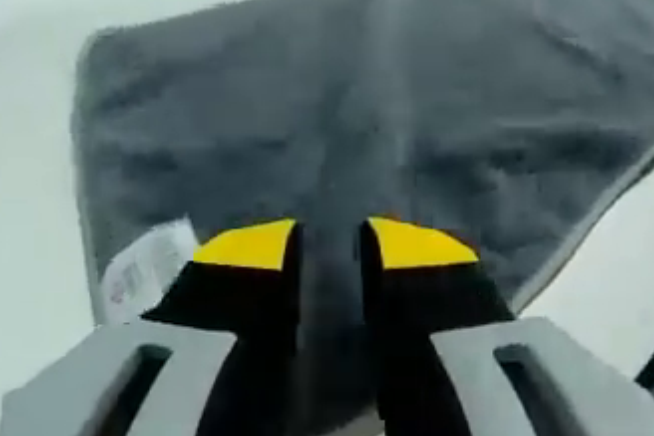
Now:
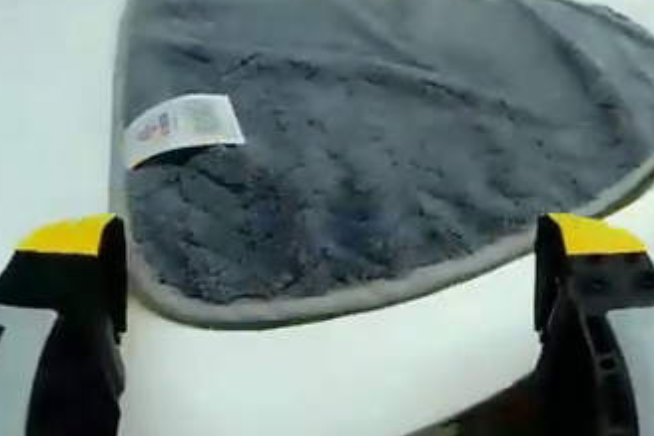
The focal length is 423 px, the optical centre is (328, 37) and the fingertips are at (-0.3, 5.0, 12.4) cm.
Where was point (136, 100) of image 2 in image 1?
[104, 242]
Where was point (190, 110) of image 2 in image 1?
[154, 254]
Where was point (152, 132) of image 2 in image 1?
[122, 293]
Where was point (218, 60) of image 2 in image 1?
[180, 158]
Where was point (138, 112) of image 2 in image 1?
[107, 261]
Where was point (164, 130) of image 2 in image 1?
[131, 290]
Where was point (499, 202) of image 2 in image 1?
[492, 259]
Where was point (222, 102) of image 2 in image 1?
[184, 233]
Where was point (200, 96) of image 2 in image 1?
[163, 230]
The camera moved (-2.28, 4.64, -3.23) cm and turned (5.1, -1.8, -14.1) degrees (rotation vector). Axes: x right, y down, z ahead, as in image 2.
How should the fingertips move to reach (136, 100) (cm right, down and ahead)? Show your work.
Same point in image 1: (104, 242)
Lens distortion: too large to triangulate
Estimated depth ≈ 18.3 cm
Right of the camera ≈ -9.0 cm
Down from the camera ≈ 3.0 cm
From the fingertips = (right, down, depth) − fingertips = (-9.0, 3.0, 18.3) − (-0.3, 5.0, 12.4) = (-8.7, -2.0, 5.9) cm
Would the fingertips close on that exact spot? no
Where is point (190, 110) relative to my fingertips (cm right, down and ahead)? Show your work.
Same point in image 1: (154, 254)
Lens distortion: too large to triangulate
Estimated depth ≈ 17.3 cm
Right of the camera ≈ -5.9 cm
Down from the camera ≈ 3.1 cm
From the fingertips = (right, down, depth) − fingertips = (-5.9, 3.1, 17.3) − (-0.3, 5.0, 12.4) = (-5.6, -1.9, 4.9) cm
Would the fingertips close on that exact spot? no
